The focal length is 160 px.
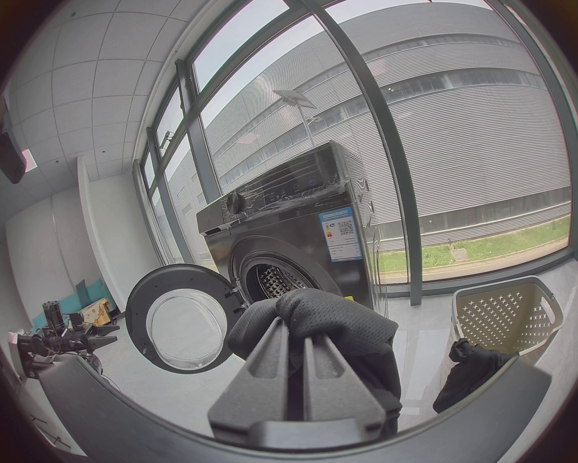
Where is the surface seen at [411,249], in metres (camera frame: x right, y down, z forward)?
(0.610, 0.088, 0.674)

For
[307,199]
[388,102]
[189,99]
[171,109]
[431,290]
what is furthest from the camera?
[171,109]

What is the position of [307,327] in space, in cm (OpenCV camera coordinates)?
(0.9, 4.7, 7.0)

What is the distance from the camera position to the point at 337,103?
73.0cm

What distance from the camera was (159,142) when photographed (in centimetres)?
203.7

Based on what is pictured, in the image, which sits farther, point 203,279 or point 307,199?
point 203,279

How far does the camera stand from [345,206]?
289mm

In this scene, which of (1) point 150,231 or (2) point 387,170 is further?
(1) point 150,231

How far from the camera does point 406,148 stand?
637 mm

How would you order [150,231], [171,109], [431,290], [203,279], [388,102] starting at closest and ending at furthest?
[203,279]
[388,102]
[431,290]
[171,109]
[150,231]

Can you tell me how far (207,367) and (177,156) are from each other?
240.4 centimetres

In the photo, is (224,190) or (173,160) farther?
(173,160)

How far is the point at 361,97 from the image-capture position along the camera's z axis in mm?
651

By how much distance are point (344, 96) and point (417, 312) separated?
1273mm

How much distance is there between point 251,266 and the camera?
0.506 meters

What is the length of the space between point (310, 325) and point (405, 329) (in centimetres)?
92.0

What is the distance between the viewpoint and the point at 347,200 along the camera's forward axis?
0.285 m

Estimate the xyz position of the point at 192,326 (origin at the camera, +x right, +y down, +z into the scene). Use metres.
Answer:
(-0.347, 0.341, 0.471)

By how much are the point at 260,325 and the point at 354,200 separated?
0.879 feet

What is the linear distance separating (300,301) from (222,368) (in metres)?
1.074

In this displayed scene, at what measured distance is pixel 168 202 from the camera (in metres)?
2.276

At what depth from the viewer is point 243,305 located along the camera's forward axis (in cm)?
60.2

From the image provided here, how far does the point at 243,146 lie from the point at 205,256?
1616mm
